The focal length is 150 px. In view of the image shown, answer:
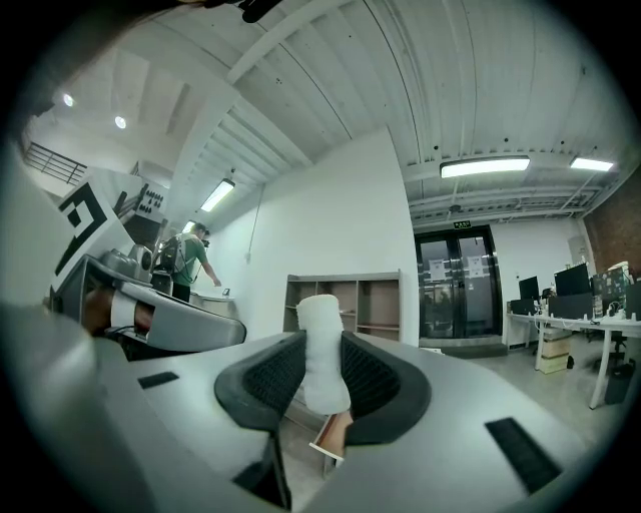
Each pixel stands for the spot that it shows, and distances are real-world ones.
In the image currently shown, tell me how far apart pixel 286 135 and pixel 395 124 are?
46.74 inches

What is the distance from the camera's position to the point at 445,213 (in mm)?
2638

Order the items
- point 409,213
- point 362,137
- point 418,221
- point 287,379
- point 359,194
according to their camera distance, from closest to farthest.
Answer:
point 287,379
point 409,213
point 359,194
point 362,137
point 418,221

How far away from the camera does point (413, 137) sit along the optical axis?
1.343 metres

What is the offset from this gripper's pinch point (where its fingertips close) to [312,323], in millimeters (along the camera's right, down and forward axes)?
(-1, -3, 3)

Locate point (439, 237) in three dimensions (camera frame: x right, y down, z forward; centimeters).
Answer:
(272.2, -46.9, 304.3)

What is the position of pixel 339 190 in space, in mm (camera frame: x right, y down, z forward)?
(146, -635, 1357)

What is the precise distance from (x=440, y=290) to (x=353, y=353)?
3779 millimetres

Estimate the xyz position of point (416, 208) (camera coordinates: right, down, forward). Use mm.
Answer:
(1704, -903, 2463)

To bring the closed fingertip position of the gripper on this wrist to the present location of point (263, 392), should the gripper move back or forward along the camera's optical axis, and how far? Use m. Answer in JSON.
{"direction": "back", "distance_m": 0.052}

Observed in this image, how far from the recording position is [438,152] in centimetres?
143.3

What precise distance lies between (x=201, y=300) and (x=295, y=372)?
1.898 m

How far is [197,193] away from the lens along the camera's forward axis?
7.645 feet

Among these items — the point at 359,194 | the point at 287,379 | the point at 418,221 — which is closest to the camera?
the point at 287,379

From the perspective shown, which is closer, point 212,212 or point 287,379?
point 287,379

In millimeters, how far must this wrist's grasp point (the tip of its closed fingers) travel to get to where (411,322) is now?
927

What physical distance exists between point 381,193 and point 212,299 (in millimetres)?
1906

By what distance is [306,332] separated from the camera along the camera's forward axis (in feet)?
0.357

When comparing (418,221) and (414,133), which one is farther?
(418,221)

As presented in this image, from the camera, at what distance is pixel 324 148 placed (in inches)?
65.73

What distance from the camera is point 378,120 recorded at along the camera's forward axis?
1239mm

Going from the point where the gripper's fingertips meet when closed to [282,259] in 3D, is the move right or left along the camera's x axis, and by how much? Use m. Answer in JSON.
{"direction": "left", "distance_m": 0.415}

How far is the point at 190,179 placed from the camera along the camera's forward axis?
1.950 meters

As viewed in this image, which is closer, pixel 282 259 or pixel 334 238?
pixel 334 238

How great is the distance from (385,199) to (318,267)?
0.760m

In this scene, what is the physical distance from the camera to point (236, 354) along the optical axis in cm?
6.2

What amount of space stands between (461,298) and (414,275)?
2.997m
